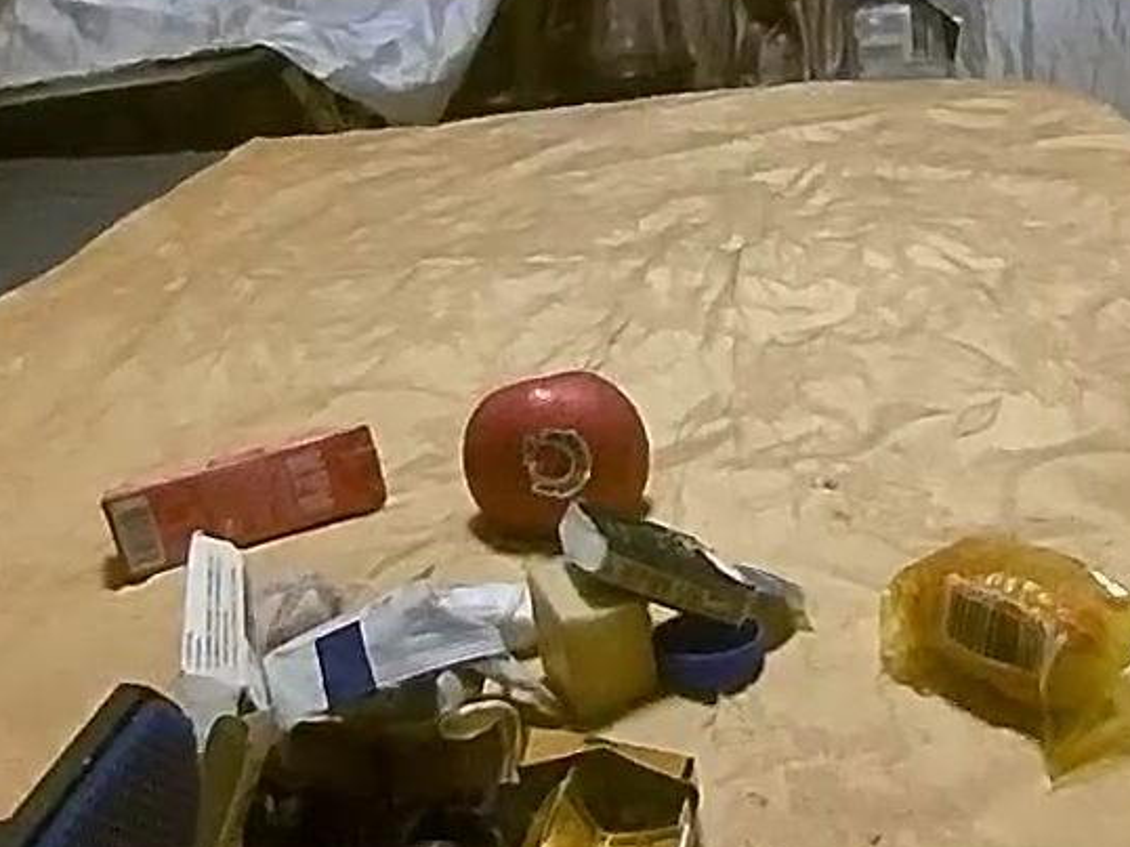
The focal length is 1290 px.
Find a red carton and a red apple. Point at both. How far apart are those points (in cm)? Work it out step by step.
Red carton: pixel (303, 482), depth ≈ 57.7 cm
Red apple: pixel (549, 444), depth ≈ 54.1 cm
Offset across the image ≈ 12.5 cm
Depth offset = 57.7 − 54.1 = 3.6 cm
Distance = √(offset across the image² + depth offset²) = √(12.5² + 3.6²) = 13.0 cm
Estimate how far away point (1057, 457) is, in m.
0.605
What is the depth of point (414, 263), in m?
1.035
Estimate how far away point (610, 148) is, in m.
1.393
